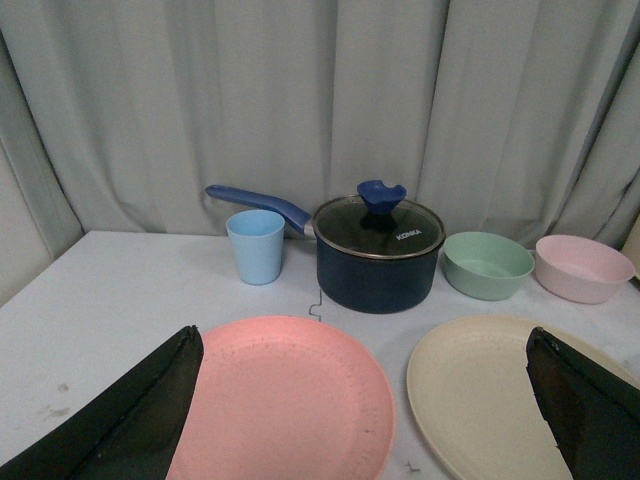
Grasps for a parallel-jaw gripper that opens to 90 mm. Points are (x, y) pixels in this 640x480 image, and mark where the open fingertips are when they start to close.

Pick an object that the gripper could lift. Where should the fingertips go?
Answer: [[507, 272], [538, 279]]

